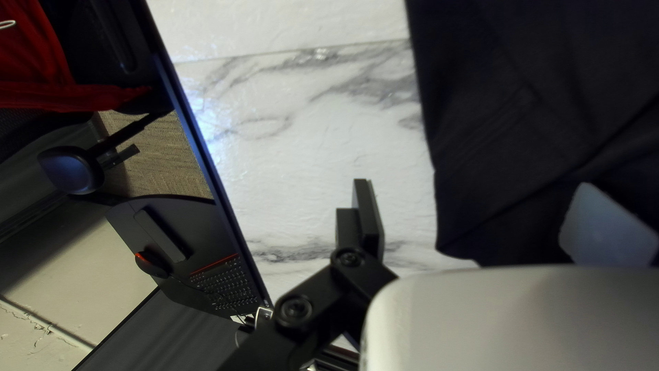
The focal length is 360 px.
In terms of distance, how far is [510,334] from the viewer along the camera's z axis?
0.064 meters

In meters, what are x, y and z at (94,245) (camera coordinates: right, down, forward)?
(-1.171, 0.305, 1.866)

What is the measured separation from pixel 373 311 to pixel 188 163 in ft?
6.051

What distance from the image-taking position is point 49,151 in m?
0.698

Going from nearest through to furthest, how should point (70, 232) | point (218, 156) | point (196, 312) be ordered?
point (218, 156) < point (196, 312) < point (70, 232)

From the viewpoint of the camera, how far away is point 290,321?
89mm

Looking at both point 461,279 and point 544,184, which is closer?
point 461,279

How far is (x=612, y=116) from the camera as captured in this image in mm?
136

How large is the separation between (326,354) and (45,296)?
1843mm

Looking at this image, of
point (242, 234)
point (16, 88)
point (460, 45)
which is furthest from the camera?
point (16, 88)

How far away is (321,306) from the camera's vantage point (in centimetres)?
9.4

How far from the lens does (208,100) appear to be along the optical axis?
23.1 cm

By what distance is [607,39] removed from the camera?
0.415ft

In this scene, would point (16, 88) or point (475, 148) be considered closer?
point (475, 148)

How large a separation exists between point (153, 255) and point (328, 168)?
0.815 meters

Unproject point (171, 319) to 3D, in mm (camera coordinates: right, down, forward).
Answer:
(-424, 374, 1018)

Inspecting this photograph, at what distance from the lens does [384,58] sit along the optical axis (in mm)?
167

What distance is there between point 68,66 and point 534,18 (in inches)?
33.42

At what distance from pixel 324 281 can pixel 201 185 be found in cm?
184.7

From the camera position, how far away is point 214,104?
9.08 inches

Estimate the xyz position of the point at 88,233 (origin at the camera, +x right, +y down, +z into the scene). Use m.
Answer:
(-1.256, 0.251, 1.945)

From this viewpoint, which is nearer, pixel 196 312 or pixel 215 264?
pixel 215 264

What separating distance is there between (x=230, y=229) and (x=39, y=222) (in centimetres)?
232.7
